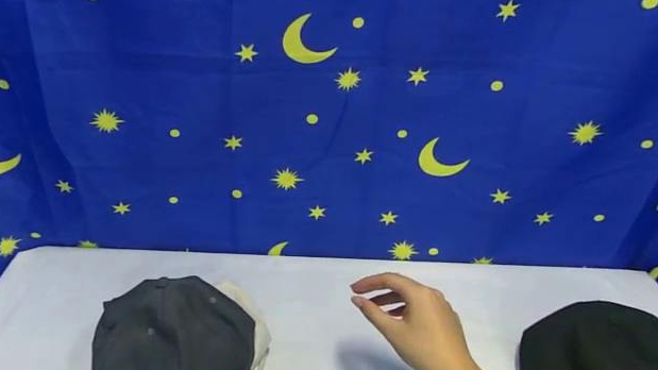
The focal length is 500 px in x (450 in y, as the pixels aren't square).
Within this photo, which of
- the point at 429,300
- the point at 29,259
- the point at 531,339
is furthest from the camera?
the point at 29,259

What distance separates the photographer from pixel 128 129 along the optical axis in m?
0.65

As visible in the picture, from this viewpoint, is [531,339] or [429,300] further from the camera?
[531,339]

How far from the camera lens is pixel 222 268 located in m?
0.78

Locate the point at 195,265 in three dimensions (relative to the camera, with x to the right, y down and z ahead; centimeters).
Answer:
(-20.9, 14.0, 77.5)

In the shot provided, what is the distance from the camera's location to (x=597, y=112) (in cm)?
68.1

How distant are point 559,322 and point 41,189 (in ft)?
2.36

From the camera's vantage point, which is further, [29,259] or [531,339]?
[29,259]

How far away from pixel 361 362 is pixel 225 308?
21.1 centimetres

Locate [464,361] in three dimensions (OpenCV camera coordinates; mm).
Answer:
(125, 185, 503)

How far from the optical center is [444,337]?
511 millimetres

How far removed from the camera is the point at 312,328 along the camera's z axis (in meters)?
0.71

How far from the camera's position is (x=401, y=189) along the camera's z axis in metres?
0.76

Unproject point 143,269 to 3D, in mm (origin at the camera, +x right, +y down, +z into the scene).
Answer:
(-288, 146, 760)

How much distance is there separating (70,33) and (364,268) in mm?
572

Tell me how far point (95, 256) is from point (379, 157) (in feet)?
1.57

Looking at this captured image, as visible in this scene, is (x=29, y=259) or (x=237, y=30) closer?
(x=237, y=30)

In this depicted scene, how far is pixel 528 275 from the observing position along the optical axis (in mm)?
815

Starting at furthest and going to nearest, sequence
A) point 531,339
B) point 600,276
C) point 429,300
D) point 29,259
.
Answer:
point 600,276, point 29,259, point 531,339, point 429,300

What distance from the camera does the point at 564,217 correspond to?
2.590ft

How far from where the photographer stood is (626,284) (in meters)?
0.81

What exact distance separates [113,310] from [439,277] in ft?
1.56

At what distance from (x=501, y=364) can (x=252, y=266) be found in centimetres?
37.2
